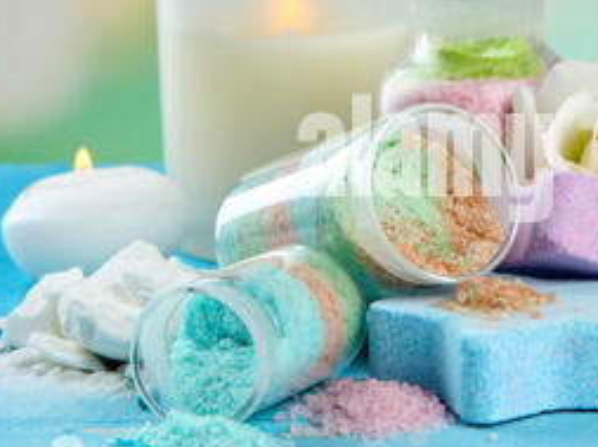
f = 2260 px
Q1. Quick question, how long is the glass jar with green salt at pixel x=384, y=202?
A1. 74 millimeters

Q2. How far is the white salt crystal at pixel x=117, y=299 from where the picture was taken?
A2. 569 millimeters

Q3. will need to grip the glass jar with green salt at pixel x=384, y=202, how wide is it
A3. 43 millimeters

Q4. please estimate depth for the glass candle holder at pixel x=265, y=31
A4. 630 millimeters

